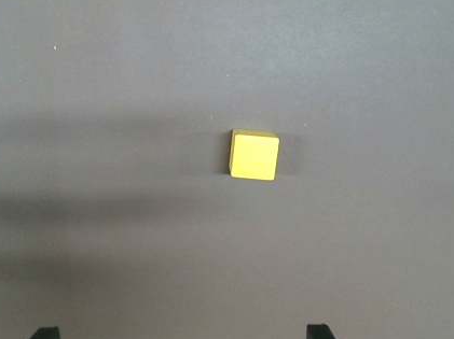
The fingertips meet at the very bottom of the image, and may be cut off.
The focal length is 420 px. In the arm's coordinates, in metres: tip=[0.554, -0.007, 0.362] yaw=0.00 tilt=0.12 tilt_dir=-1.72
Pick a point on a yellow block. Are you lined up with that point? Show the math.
Yellow block: pixel (253, 155)
Where the gripper would land: (205, 160)
Gap right in the picture ~ 0.057 m
Gap up in the picture ~ 0.012 m
Picture right, in the arm's axes = (cos(yaw), sin(yaw)) = (cos(0.00), sin(0.00)) = (1.000, 0.000)
Picture up, in the arm's axes = (-sin(yaw), cos(yaw)) = (0.000, 1.000)
Move = gap right * picture right + gap up * picture up = 0.057 * (1.000, 0.000) + 0.012 * (0.000, 1.000) = (0.057, 0.012) m
Target = tip + move = (0.554, -0.007) + (0.057, 0.012) = (0.611, 0.005) m
Distance to move = sqrt(0.057**2 + 0.012**2) = 0.058 m
Lined up (within 0.02 m)? 0.058 >= 0.02, so no
